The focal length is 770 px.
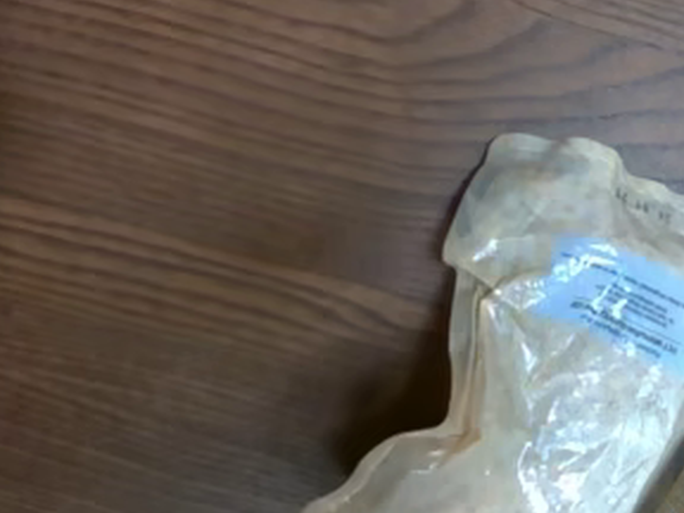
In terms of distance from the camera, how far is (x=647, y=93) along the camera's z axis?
0.302m

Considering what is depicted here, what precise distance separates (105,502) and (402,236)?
0.169m

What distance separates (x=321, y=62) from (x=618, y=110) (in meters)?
0.121

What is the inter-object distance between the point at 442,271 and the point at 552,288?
5.7 centimetres

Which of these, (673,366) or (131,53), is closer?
(673,366)

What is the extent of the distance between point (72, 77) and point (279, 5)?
0.285ft

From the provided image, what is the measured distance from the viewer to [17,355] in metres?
0.342

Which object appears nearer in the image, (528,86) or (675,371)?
(675,371)

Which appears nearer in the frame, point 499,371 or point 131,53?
point 499,371

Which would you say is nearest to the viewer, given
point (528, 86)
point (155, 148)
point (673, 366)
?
point (673, 366)

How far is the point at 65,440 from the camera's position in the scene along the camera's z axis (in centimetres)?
34.0

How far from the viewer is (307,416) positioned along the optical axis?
1.067ft

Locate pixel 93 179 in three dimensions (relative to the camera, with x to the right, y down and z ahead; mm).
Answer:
(-97, -30, 335)

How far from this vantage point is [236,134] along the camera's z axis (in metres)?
0.326

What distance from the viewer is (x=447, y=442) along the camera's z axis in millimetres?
281

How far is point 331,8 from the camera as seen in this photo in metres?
0.320

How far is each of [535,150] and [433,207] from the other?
0.047 metres

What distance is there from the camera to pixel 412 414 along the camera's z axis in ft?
1.046

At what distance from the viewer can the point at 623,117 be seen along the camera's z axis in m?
0.304

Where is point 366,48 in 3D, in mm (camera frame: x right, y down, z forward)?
(11, -82, 318)

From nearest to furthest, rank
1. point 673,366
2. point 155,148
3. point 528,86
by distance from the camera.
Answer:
point 673,366
point 528,86
point 155,148

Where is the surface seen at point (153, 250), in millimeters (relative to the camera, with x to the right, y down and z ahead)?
(-75, -2, 333)

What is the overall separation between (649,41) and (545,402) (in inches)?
5.96
